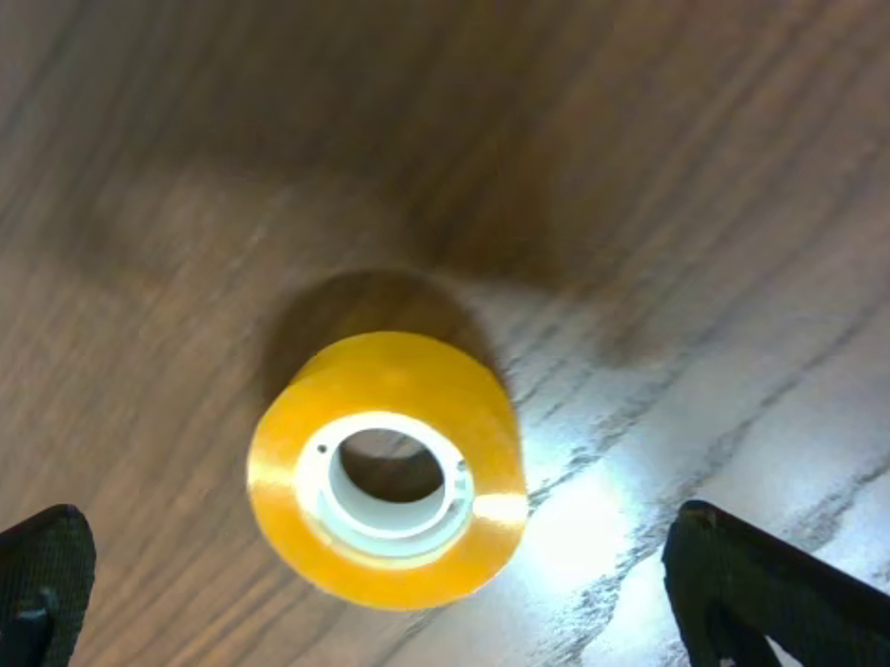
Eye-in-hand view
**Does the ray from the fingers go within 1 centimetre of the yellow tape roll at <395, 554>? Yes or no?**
no

